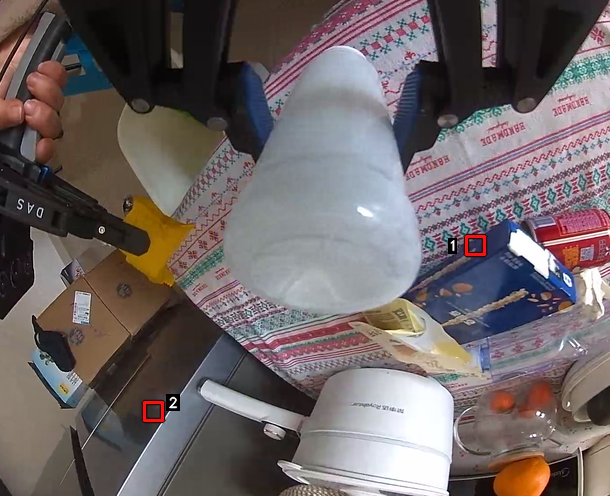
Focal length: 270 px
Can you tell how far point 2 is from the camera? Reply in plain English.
I'd say 41.1 cm.
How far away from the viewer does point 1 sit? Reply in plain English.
Roughly 16.0 cm from the viewpoint.
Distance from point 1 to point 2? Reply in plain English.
About 59.1 cm, straight-line.
